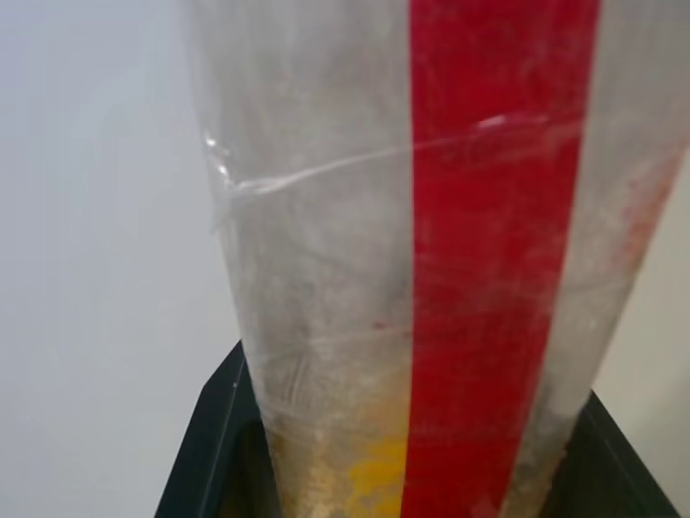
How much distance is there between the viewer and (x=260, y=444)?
0.065 m

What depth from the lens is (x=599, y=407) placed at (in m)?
0.072

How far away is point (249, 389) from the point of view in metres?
0.066

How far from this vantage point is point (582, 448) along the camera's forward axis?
0.065 meters

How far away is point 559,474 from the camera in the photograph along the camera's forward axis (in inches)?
2.65

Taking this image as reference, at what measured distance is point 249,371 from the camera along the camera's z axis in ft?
0.227

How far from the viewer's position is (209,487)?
0.185ft
